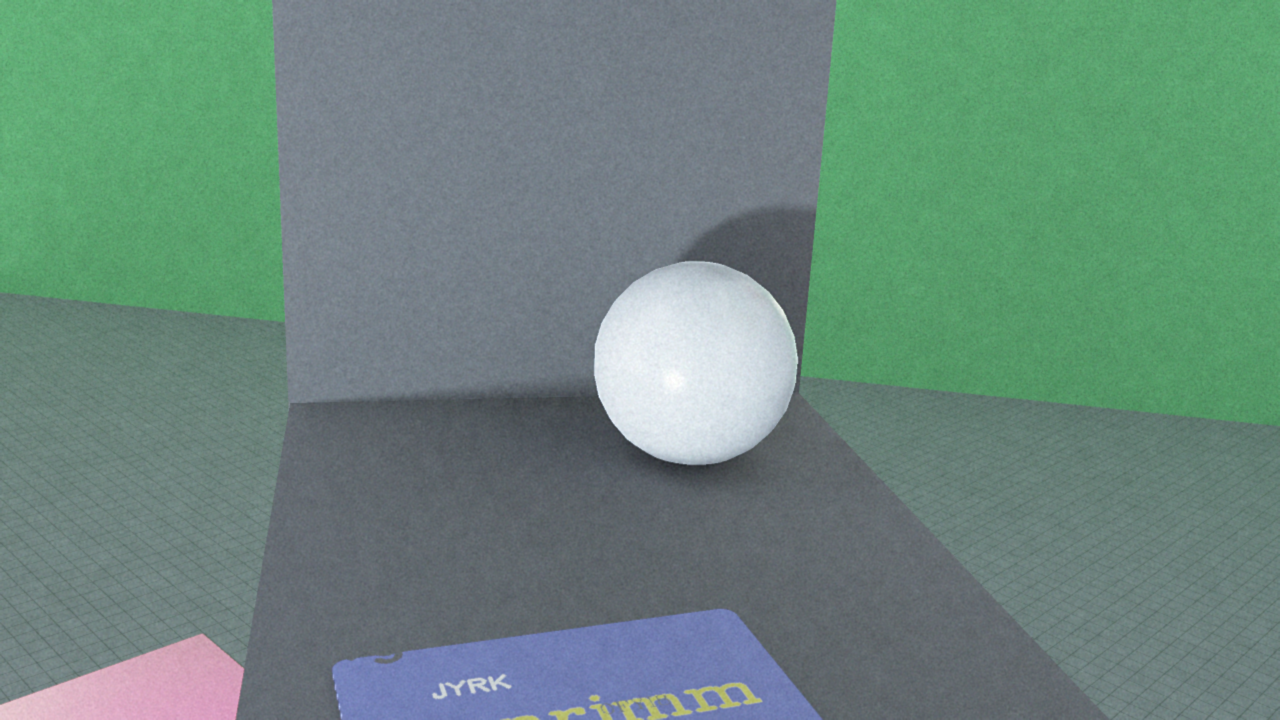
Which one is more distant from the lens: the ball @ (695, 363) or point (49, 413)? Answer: point (49, 413)
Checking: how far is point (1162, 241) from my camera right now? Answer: 3.69 m
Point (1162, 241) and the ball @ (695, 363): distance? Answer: 3.73 m
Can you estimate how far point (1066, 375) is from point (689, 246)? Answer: 3.71 m
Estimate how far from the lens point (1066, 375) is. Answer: 3.86 m
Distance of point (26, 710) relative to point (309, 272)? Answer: 0.84 m
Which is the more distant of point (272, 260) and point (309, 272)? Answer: point (272, 260)
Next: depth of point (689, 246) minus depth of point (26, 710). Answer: -0.64 m
